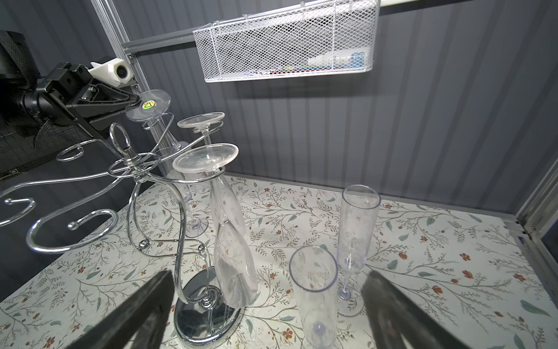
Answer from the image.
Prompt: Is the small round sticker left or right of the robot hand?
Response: Left.

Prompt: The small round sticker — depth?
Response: Approx. 12.3 in.

